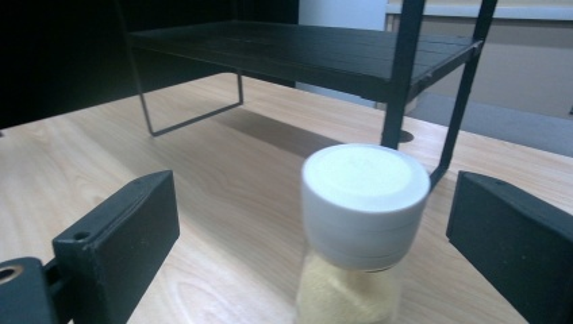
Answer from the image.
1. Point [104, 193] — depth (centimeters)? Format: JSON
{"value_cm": 37.9}
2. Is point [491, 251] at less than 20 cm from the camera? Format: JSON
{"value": true}
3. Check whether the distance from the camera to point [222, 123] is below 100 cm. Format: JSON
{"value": true}
